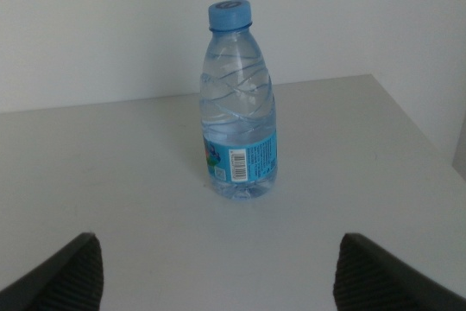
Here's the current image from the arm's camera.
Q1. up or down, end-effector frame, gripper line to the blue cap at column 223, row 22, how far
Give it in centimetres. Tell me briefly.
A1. Just 6.6cm up.

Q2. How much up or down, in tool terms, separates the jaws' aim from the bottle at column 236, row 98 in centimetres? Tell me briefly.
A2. Target offset 1.2cm up.

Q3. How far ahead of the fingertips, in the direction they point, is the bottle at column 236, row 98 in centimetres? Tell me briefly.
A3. It's 19.2cm.

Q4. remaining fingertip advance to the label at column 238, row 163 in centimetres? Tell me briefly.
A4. The label at column 238, row 163: 19.8cm.

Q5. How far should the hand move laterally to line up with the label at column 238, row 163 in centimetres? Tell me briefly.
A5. About 2.6cm to the right.

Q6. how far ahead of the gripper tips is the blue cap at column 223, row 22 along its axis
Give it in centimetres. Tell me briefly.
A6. Approximately 19.2cm.

